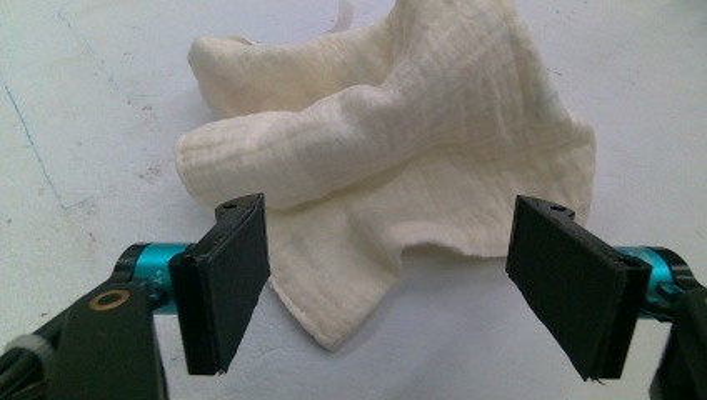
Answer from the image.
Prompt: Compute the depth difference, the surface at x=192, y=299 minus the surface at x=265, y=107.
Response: Approx. -11.6cm.

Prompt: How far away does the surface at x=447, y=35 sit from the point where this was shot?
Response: Approx. 12.2cm.

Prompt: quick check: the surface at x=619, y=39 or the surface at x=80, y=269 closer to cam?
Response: The surface at x=80, y=269.

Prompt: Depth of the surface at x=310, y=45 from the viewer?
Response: Approx. 16.7cm.

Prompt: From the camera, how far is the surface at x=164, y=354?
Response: Approx. 13.6cm.

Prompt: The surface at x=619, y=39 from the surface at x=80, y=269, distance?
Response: Approx. 36.6cm.

